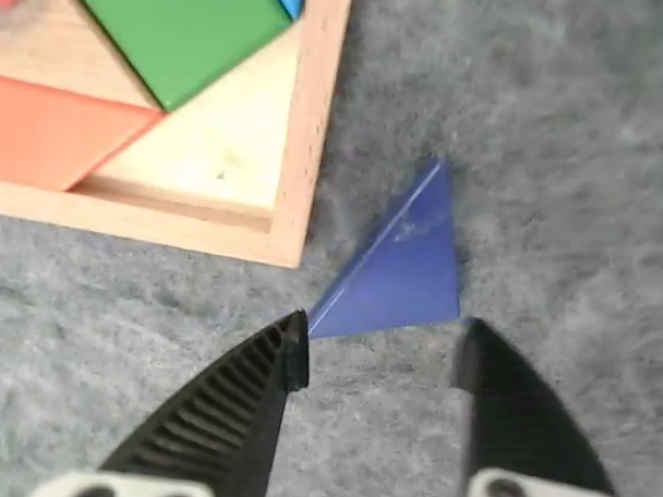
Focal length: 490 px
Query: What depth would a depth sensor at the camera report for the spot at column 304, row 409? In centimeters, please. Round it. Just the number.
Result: 17
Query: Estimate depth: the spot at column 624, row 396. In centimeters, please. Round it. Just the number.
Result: 16
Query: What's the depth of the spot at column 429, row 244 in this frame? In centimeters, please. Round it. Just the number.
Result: 14
